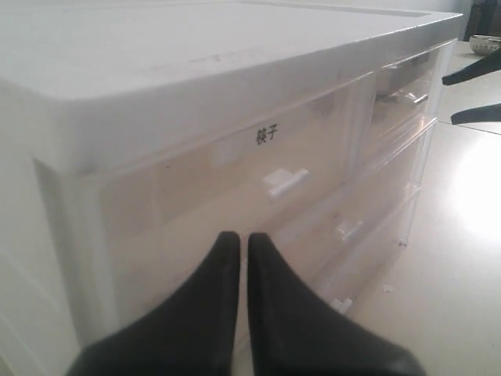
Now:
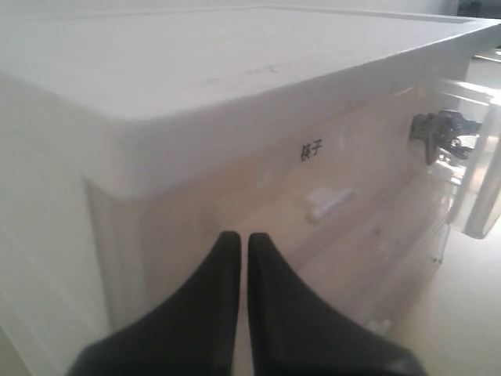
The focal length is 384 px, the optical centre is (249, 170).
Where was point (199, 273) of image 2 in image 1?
on the gripper
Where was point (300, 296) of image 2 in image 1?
on the gripper
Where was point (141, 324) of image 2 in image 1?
on the gripper
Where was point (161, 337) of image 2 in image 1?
on the gripper
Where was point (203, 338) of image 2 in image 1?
on the gripper
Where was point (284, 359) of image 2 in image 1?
on the gripper
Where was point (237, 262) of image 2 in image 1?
on the gripper
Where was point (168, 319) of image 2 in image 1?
on the gripper
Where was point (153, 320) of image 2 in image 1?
on the gripper
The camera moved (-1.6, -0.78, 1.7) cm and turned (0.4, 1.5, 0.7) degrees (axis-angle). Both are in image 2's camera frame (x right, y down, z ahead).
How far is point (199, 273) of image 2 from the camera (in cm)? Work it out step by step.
Match in image 1: it moves with the camera, so can't triangulate
Depth ≈ 8.8 cm
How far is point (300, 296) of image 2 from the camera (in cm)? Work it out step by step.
Match in image 1: it moves with the camera, so can't triangulate
Depth ≈ 7.9 cm
